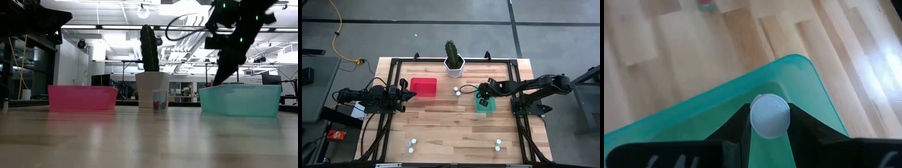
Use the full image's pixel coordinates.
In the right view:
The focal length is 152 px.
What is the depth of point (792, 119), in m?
0.09
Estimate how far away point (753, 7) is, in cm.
20.5
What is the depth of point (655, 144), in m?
0.04
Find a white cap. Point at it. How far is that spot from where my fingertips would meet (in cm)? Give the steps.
Where the fingertips would meet: at (770, 110), depth ≈ 10.9 cm
White cap: at (769, 116), depth ≈ 9.0 cm
Forward = object depth − fingertip depth = 9.0 − 10.9 = -1.9 cm
Right of the fingertips ≈ -0.2 cm
Down from the fingertips ≈ 0.0 cm
Distance = √(forward² + right² + down²) = √((-1.9)² + (-0.2)² + 0.0²) = 1.9 cm
